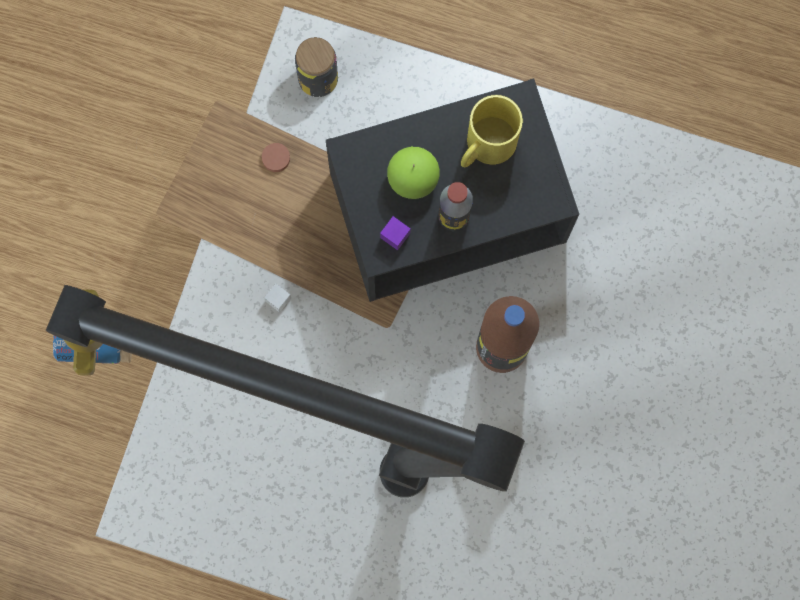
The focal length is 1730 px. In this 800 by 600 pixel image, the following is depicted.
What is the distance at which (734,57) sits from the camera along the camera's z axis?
388.5cm

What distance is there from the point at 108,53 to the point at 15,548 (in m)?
1.113

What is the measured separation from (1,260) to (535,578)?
1.542 metres

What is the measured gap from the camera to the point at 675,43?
389.0 centimetres

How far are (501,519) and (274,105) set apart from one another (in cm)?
81.3

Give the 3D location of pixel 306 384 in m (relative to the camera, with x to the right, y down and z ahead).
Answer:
(-0.123, 0.111, 2.279)

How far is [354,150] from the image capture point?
9.093 ft

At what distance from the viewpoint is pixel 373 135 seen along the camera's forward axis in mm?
2776

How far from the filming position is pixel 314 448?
289.5 cm

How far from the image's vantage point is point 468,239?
2745 mm

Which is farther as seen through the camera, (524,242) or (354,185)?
(524,242)

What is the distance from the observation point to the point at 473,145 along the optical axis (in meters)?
2.674

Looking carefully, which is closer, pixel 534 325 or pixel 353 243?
pixel 534 325

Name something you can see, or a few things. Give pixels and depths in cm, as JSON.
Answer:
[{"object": "cap", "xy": [276, 157], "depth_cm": 297.1}, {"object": "cube", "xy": [395, 233], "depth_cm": 271.2}]

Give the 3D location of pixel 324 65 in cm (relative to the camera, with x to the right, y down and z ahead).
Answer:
(-12.6, -39.2, 288.7)

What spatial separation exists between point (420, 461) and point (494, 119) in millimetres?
609

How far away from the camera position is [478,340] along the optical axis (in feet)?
9.341
